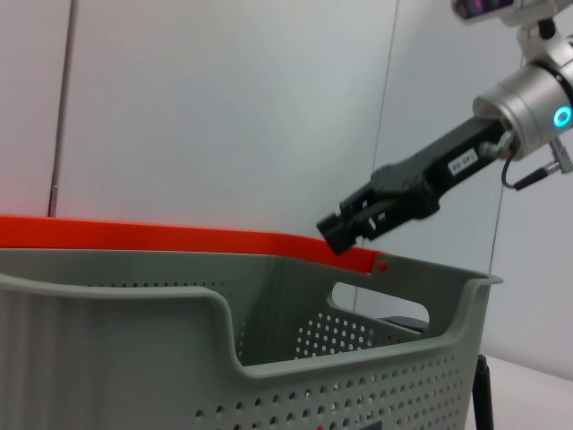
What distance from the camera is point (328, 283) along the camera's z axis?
54.0 centimetres

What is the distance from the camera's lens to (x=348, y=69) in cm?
65.0

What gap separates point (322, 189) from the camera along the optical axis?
64.4 centimetres

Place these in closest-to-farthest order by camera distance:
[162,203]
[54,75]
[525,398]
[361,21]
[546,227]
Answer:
[54,75]
[162,203]
[361,21]
[525,398]
[546,227]

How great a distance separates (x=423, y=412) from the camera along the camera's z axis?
34.4 centimetres

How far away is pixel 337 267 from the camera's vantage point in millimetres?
535

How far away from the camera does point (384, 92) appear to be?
702mm

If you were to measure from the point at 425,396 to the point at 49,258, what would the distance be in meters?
0.290

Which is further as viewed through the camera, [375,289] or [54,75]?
[375,289]

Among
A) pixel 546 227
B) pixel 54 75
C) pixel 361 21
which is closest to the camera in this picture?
pixel 54 75

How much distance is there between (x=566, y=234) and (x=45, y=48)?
80.4cm

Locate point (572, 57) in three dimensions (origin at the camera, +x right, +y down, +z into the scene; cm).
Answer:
(22.3, -12.3, 42.0)

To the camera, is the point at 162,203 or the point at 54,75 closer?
the point at 54,75

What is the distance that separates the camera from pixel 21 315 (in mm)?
191

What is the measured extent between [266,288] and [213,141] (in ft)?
0.523

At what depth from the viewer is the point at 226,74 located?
1.739ft

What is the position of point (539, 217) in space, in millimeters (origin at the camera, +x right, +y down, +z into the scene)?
(429, -2, 914)

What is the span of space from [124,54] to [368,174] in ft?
1.151

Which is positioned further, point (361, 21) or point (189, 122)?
point (361, 21)

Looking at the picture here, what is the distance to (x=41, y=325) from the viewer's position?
0.191 metres

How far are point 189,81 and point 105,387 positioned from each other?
35.6 centimetres

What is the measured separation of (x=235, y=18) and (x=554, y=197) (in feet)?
2.078

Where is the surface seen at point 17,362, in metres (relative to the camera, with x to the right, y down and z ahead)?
(-0.093, 0.051, 0.194)
